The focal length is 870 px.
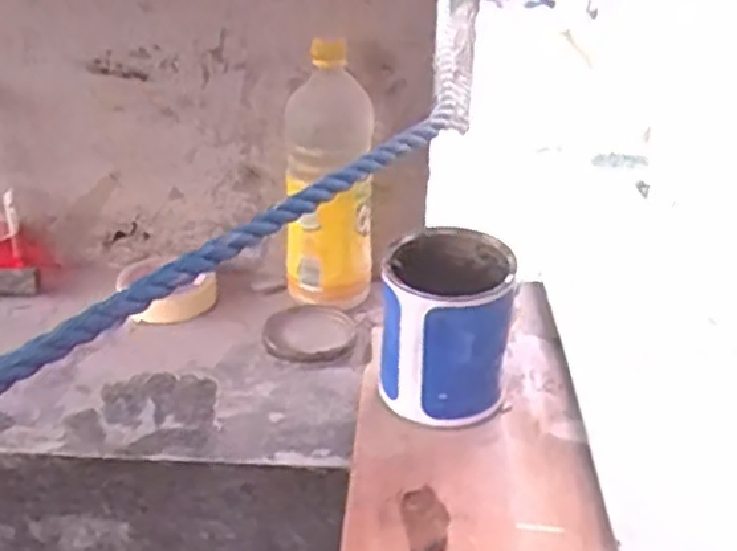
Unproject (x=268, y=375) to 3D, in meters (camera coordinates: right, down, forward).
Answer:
(-0.089, 0.089, 0.769)

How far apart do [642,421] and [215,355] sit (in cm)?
37.3

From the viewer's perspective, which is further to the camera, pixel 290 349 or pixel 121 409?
pixel 290 349

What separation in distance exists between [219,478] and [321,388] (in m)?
0.123

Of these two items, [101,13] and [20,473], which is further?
[101,13]

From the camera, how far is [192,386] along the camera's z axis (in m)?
0.747

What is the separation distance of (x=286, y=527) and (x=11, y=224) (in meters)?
0.452

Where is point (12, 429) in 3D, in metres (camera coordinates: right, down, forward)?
(-0.282, 0.123, 0.686)

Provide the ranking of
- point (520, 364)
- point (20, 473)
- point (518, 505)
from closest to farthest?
point (518, 505), point (20, 473), point (520, 364)

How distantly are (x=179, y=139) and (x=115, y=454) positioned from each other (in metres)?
0.345

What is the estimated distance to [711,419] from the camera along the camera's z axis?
2.197 ft

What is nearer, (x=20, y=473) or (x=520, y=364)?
(x=20, y=473)

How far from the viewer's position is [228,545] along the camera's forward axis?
70.0 cm

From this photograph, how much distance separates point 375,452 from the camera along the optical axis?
2.125 feet

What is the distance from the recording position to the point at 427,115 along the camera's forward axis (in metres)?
0.855

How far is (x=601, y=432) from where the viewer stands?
63.5 cm

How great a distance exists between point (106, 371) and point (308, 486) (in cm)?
21.9

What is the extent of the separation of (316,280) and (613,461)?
0.356 m

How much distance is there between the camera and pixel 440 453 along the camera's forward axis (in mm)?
651

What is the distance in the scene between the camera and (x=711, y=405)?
0.690 metres

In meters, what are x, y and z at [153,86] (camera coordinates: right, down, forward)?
(-0.208, -0.183, 0.840)

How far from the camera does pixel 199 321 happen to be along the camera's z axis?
2.768 feet

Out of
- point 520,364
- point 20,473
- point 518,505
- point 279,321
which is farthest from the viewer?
point 279,321
